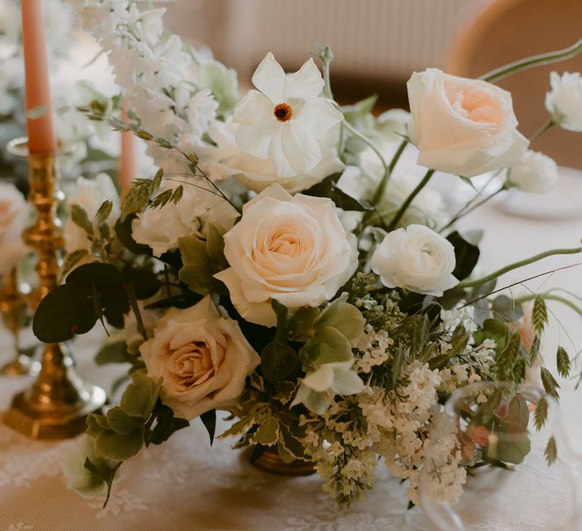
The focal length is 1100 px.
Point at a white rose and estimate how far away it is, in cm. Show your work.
Pixel: (262, 168)
Edges: (192, 148), (341, 169)
Apparent span = sqrt((341 - 192)^2 + (169 - 148)^2) = 150 px
Real span: about 10.9 cm
Distance from the camera = focal length * real span / apparent span = 1100 * 10.9 / 150 = 79.9 cm
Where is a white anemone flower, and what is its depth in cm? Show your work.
Pixel: (285, 117)
Edges: (270, 52), (288, 175)
Apparent span = sqrt((288 - 270)^2 + (175 - 52)^2) = 124 px
Real span: about 8.4 cm
Distance from the camera = focal length * real span / apparent span = 1100 * 8.4 / 124 = 74.5 cm
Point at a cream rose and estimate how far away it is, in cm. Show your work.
Pixel: (286, 254)
Edges: (231, 293), (337, 218)
Apparent span = sqrt((337 - 231)^2 + (293 - 218)^2) = 130 px
Real span: about 8.6 cm
Distance from the camera = focal length * real span / apparent span = 1100 * 8.6 / 130 = 72.8 cm
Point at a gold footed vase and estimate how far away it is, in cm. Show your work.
Pixel: (283, 466)
Edges: (257, 459), (314, 471)
Apparent span = sqrt((314 - 257)^2 + (471 - 459)^2) = 58 px
Real span: about 4.6 cm
Distance from the camera = focal length * real span / apparent span = 1100 * 4.6 / 58 = 87.2 cm
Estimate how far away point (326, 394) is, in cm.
70.6
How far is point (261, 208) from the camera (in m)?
0.73
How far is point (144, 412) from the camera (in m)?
0.76
